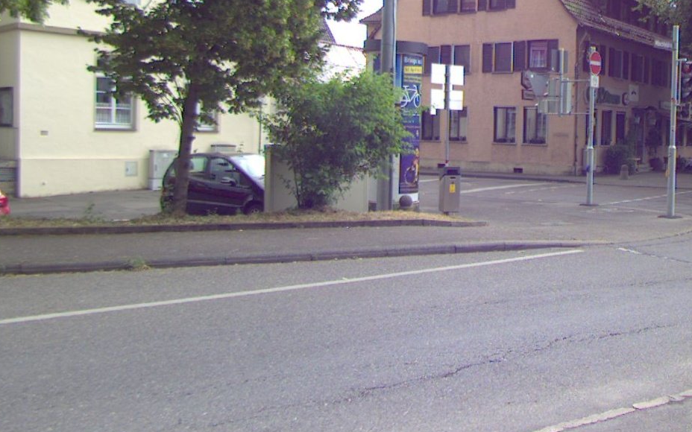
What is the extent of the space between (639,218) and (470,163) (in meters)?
21.0

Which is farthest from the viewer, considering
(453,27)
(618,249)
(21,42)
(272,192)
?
(453,27)

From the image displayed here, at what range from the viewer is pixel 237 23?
417 inches

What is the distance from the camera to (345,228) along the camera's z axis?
10918mm

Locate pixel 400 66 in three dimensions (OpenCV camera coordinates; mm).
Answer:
(1328, -3531, 18035)

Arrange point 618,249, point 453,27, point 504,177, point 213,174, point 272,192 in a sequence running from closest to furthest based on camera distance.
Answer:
point 618,249, point 272,192, point 213,174, point 504,177, point 453,27

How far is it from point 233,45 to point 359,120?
226 cm

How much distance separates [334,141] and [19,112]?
13.4 metres

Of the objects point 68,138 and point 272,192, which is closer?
point 272,192

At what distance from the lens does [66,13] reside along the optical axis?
22.8 metres

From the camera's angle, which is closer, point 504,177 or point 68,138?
point 68,138

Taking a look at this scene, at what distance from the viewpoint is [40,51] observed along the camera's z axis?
22.5 m

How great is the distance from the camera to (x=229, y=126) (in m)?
26.3

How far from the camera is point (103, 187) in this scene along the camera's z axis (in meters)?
23.4

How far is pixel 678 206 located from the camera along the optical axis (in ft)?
55.6

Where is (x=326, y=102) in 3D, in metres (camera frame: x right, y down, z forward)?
(-0.28, -1.75, 11.97)

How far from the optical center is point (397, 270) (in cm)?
859

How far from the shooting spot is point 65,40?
900 inches

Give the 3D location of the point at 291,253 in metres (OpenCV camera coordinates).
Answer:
(-0.63, 0.43, 9.33)

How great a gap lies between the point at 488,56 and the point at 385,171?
67.2ft

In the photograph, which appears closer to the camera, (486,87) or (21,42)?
(21,42)

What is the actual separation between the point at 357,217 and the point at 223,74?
300cm

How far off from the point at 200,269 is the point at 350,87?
15.9ft
